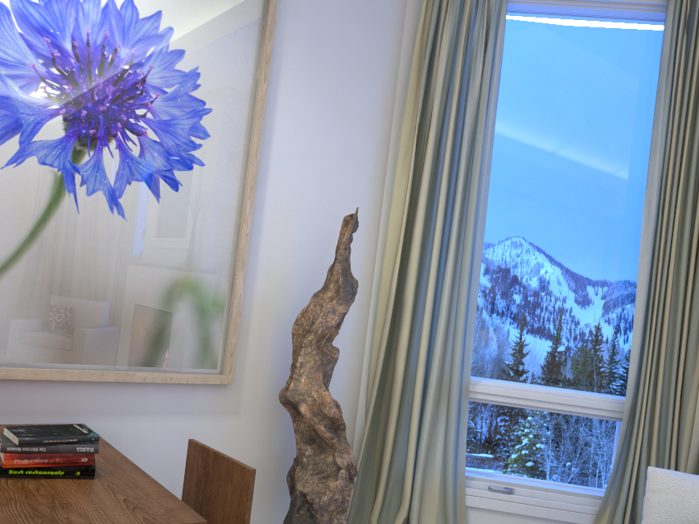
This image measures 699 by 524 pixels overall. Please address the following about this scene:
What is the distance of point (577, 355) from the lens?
2.75 meters

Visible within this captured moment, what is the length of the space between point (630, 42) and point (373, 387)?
1.65 m

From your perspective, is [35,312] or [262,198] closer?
[35,312]

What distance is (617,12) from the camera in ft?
9.09

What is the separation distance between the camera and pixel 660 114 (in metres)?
2.65

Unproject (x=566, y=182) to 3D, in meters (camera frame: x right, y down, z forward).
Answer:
(0.84, -0.31, 2.79)

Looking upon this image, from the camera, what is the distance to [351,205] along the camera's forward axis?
2.72 meters

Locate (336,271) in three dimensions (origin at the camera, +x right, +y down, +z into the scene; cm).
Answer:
(-4, 3, 247)

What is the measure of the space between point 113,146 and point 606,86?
1.84 m

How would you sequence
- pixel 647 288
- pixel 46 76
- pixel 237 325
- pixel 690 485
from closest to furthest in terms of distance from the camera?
1. pixel 690 485
2. pixel 46 76
3. pixel 237 325
4. pixel 647 288

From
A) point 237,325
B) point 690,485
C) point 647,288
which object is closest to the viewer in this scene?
point 690,485

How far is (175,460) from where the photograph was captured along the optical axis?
7.66ft

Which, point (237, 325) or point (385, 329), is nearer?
point (237, 325)

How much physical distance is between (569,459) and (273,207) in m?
1.45

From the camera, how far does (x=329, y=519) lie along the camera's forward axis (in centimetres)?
234

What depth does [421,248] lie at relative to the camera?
271cm

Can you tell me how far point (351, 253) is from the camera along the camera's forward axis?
2.73 metres

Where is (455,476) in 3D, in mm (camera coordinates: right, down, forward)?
(399, 806, 2646)

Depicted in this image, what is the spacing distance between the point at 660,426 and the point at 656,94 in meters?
1.22

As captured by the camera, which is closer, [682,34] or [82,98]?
[82,98]

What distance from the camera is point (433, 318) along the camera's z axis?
2.71m

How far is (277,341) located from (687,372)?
4.88 ft

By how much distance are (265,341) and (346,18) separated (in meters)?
1.22
